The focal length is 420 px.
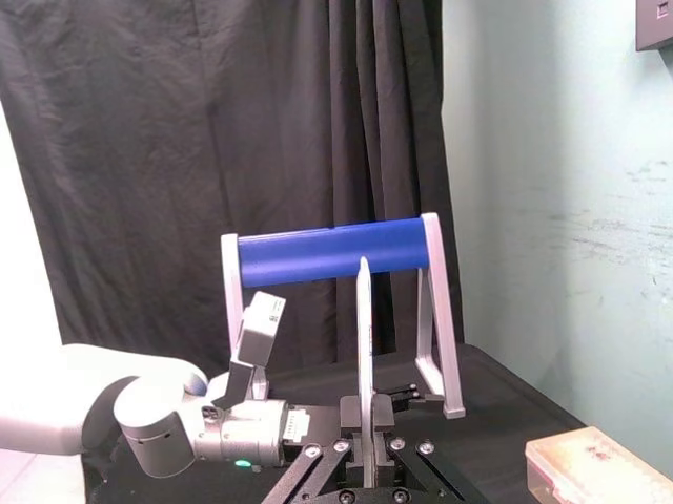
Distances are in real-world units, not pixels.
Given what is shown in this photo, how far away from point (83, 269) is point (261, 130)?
760 millimetres

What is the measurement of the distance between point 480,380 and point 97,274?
1.24m

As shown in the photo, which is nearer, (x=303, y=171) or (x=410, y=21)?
(x=410, y=21)

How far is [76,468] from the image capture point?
5.125 feet

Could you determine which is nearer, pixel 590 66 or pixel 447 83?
pixel 590 66

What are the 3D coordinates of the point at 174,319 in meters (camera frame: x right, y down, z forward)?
(-0.538, 0.197, 1.333)

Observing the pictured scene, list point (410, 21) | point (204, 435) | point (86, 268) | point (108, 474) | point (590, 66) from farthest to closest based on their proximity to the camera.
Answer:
1. point (86, 268)
2. point (410, 21)
3. point (590, 66)
4. point (108, 474)
5. point (204, 435)

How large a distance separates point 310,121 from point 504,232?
60.8cm

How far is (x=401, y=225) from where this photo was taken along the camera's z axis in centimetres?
57.2

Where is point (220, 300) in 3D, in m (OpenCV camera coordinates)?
(-0.376, 0.132, 1.295)

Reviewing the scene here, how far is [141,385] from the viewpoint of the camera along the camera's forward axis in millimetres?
376

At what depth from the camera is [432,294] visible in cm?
57.2

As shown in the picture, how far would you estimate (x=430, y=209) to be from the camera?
0.89m

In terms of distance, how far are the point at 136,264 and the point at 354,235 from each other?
1.01 meters

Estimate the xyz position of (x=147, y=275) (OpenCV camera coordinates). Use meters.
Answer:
(-0.617, 0.054, 1.320)

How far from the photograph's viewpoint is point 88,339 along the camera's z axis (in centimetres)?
139.9

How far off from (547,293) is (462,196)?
1.485ft

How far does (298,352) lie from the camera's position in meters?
1.22

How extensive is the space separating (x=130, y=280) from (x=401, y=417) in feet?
3.55

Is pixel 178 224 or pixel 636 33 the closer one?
pixel 636 33

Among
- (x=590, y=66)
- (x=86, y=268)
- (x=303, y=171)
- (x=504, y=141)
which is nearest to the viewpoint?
(x=590, y=66)

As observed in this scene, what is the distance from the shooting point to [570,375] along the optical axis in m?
0.94

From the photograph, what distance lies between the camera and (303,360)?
122.3 cm
